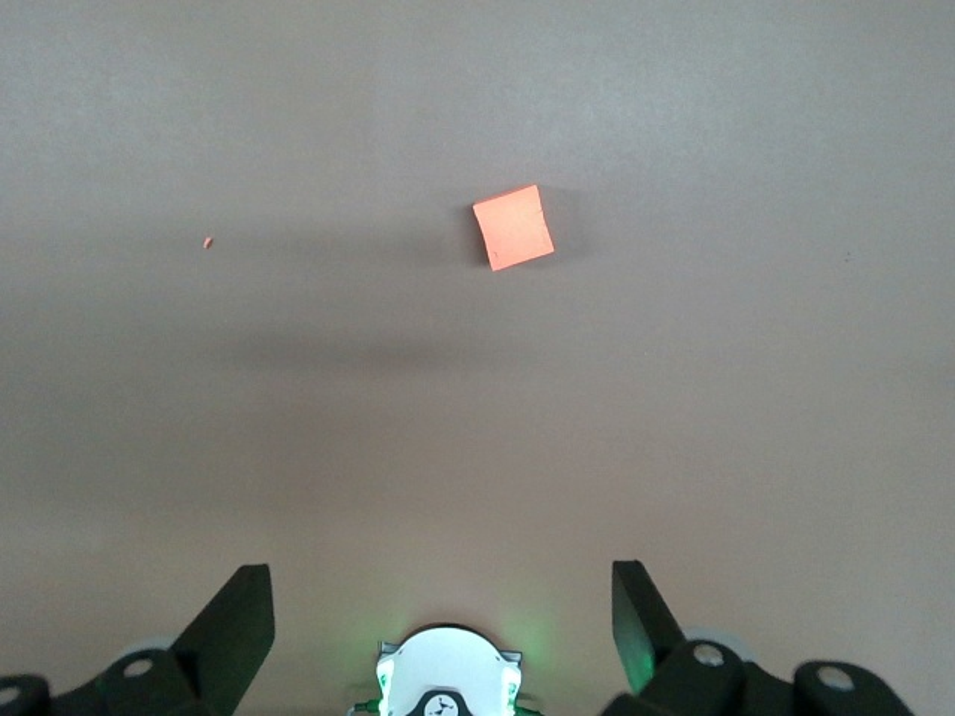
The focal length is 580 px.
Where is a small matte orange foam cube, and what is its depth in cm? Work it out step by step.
Position in the image: (512, 223)
Endpoints: (504, 194), (524, 260)
Apparent size = √((524 − 504)² + (260 − 194)²) = 69 px
True size ≈ 6.4 cm
Depth = focal length × true size ÷ apparent size = 580 × 6.4 ÷ 69 = 53.8 cm
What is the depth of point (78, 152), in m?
0.58
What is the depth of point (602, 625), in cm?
73.9
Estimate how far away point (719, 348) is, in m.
0.61
